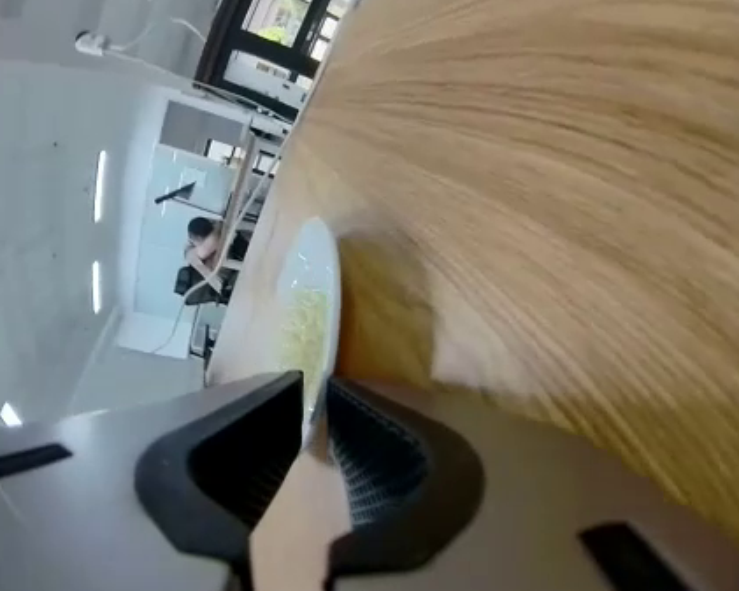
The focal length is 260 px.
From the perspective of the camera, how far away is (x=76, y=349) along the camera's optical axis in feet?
11.071

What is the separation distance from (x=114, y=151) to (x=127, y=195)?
0.909 metres

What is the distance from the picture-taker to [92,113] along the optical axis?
218.8cm

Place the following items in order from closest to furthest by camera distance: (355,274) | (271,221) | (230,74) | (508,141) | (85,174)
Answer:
(508,141), (355,274), (271,221), (230,74), (85,174)

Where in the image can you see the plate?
(308, 304)

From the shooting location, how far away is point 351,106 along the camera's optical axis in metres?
0.188

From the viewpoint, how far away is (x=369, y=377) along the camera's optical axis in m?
0.117

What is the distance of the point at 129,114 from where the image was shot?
278.9 centimetres

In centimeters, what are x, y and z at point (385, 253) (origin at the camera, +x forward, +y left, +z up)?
(12.5, -0.8, 2.0)

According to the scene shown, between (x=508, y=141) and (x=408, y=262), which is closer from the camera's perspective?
(x=508, y=141)

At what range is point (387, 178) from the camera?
13.4 cm

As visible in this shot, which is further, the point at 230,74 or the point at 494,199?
the point at 230,74

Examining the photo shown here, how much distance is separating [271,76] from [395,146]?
2.462 ft

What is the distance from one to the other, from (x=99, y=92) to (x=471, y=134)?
5551 mm

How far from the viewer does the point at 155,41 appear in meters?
2.655

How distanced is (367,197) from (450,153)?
2.33 inches

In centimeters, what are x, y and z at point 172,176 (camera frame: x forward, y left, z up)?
(384.3, 369.5, 220.6)

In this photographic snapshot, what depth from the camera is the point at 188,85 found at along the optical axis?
310.5 centimetres
